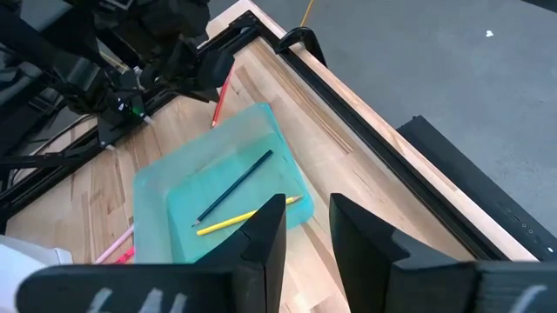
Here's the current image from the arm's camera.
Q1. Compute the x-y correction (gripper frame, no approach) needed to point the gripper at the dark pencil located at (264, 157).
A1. 4.4 centimetres left / 10.9 centimetres down

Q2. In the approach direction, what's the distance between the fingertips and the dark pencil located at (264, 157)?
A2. 34.1 centimetres

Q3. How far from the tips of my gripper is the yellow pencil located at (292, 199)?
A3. 30.6 centimetres

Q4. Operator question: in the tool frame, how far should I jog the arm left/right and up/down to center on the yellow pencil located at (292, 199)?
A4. 0.1 centimetres right / 14.6 centimetres down

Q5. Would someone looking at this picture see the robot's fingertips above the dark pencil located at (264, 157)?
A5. no

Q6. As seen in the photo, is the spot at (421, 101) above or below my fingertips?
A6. above

